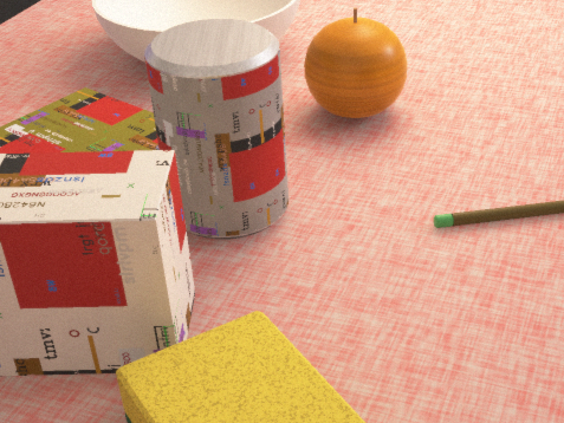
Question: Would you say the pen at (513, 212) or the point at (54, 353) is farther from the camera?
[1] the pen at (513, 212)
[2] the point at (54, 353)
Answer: [1]

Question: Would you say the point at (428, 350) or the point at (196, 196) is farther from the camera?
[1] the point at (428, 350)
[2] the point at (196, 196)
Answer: [2]

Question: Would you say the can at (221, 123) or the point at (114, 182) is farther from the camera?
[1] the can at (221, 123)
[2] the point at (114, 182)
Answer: [1]

